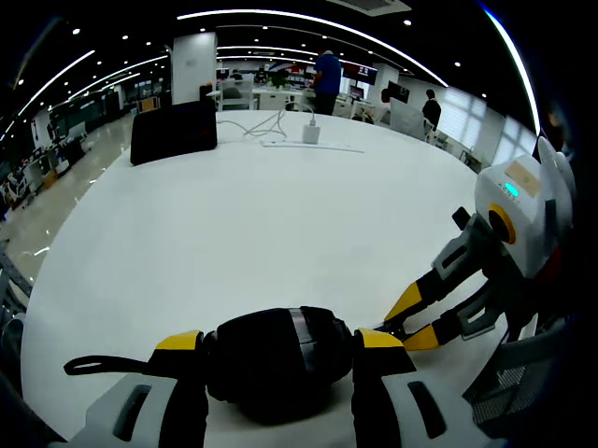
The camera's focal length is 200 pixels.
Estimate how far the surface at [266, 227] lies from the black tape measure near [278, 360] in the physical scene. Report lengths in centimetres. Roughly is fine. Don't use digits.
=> nineteen centimetres
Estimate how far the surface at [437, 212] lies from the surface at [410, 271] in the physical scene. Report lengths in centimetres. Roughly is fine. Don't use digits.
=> twenty-three centimetres
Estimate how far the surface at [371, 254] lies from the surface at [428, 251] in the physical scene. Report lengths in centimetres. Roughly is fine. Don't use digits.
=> eleven centimetres
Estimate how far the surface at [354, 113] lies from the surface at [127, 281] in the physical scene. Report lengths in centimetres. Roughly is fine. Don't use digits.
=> three hundred sixty-five centimetres
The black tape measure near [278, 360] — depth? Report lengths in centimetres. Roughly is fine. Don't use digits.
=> seven centimetres
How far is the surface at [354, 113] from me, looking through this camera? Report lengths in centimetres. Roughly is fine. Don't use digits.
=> two hundred eighty-two centimetres
